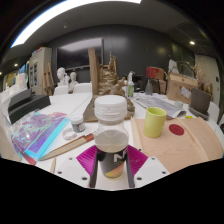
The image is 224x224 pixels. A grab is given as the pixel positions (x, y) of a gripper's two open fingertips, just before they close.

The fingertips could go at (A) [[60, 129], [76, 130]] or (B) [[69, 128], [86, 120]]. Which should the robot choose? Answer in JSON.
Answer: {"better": "B", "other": "misses"}

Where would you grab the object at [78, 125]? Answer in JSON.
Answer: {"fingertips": [[69, 124], [86, 124]]}

